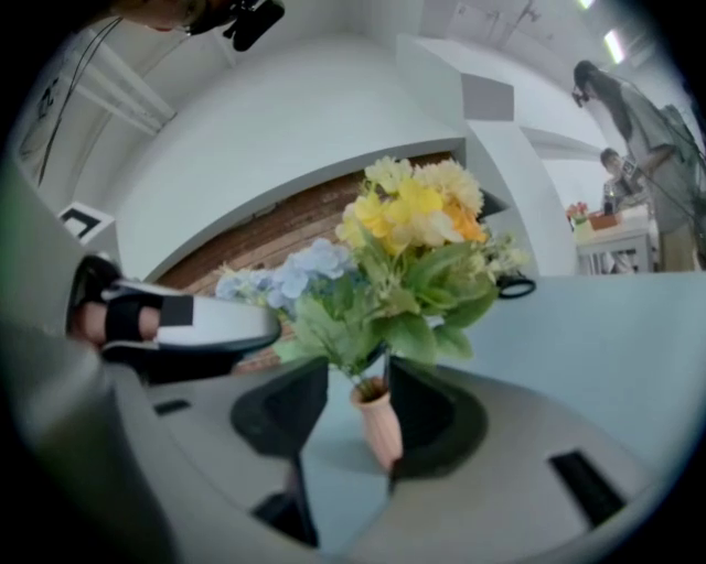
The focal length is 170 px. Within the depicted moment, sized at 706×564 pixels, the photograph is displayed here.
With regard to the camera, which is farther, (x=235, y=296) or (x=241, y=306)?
(x=235, y=296)

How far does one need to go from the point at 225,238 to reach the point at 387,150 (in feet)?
2.71

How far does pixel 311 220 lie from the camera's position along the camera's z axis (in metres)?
0.67

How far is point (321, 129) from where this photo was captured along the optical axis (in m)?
0.55

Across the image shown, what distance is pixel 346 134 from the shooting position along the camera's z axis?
1.786 ft

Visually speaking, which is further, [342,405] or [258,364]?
[258,364]

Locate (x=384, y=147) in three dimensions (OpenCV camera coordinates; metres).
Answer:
(0.109, -0.499, 0.538)

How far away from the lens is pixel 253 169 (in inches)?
21.40

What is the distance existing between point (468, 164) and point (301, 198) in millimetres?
801

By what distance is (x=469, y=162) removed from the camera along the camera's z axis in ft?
1.96

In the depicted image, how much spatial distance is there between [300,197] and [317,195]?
0.247ft

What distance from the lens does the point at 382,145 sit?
1.767 ft

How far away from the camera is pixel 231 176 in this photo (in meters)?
0.54

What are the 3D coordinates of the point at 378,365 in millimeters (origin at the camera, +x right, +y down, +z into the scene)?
(60, 236, 406)

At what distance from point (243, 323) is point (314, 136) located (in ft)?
2.51

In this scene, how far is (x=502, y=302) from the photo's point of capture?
42.4cm

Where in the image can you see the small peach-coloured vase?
[381,425]

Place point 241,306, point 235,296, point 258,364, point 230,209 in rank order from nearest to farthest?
point 241,306, point 235,296, point 230,209, point 258,364
